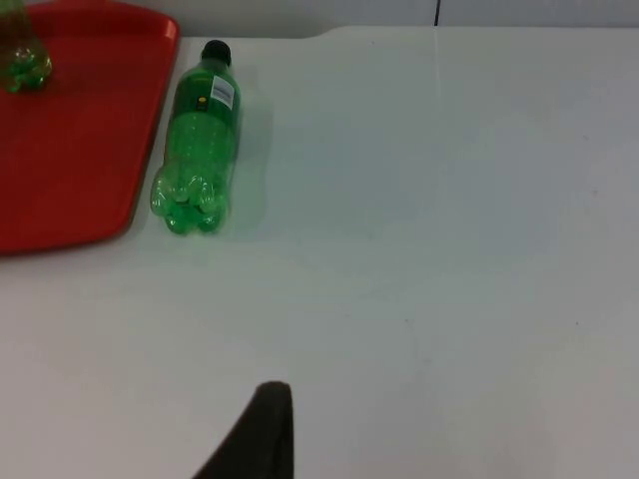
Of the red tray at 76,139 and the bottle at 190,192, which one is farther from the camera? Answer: red tray
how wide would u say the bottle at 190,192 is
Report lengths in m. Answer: 0.060
